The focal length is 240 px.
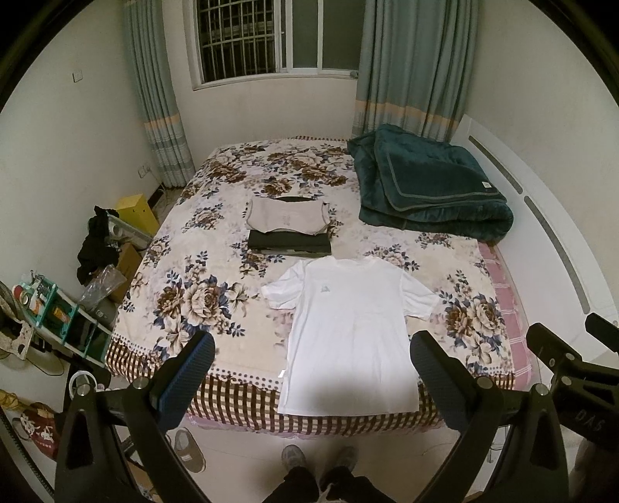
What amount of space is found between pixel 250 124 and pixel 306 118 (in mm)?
459

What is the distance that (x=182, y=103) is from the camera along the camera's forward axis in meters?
1.470

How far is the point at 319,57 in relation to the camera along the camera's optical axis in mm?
1238

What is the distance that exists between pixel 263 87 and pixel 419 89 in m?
1.108

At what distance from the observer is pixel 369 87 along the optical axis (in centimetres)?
124.9

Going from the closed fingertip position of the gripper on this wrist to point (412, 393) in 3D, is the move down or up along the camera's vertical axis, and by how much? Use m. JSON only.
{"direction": "down", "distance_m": 0.239}

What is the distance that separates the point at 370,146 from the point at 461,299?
922mm

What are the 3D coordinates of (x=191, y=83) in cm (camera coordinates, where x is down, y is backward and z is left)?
(-142.5, -133.1, 96.1)

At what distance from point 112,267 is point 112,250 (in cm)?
11.7

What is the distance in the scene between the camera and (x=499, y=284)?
63.4 centimetres

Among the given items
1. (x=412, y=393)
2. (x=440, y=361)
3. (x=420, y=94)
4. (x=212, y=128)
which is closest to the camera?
(x=440, y=361)

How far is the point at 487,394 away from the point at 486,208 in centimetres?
85.4

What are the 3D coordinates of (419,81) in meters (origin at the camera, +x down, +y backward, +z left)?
(-1.179, -1.108, -0.722)

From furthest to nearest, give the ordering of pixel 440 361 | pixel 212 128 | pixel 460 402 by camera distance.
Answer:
pixel 212 128
pixel 440 361
pixel 460 402

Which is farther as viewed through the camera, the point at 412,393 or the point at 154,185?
the point at 154,185

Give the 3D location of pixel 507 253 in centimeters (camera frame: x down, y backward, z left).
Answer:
(-2.6, -73.5, -81.9)

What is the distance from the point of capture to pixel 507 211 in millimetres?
655

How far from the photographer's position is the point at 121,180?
4.642 feet

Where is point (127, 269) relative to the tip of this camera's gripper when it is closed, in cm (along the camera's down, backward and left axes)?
(3.0, -112.5, 124.4)

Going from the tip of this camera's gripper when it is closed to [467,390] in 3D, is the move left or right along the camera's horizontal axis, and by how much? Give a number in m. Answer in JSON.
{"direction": "right", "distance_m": 0.060}

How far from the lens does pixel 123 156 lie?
135.7cm

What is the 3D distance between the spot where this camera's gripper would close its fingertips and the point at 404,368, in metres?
0.403

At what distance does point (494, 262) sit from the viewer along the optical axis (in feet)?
2.306

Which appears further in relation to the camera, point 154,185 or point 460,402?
point 154,185

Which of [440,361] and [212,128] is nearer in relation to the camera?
[440,361]

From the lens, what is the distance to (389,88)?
1.225 metres

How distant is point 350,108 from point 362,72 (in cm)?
32.3
